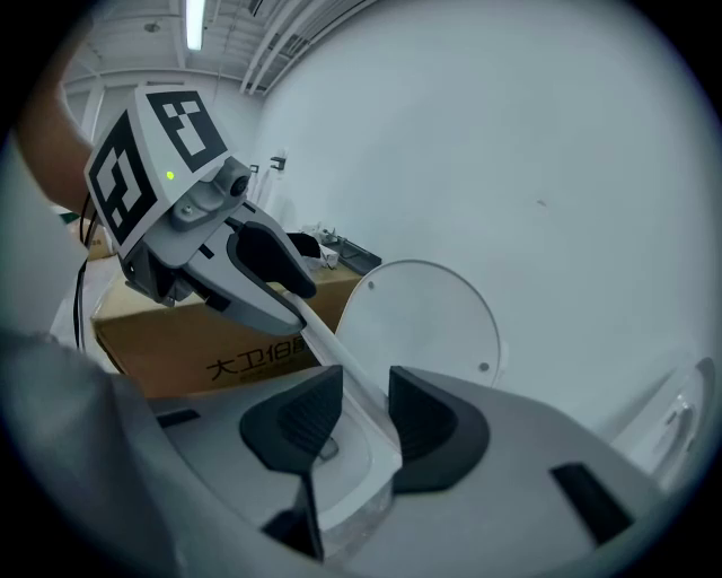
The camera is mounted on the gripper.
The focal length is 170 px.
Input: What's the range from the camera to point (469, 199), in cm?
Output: ~40.4 centimeters
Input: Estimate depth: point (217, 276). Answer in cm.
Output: ~7.8 centimeters
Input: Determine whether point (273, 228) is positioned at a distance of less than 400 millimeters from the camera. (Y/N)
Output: Y
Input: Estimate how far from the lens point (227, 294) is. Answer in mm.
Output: ~81 millimeters
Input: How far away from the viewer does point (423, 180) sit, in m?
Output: ~0.486 meters
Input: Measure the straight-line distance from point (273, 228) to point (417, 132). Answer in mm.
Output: ~624 millimeters
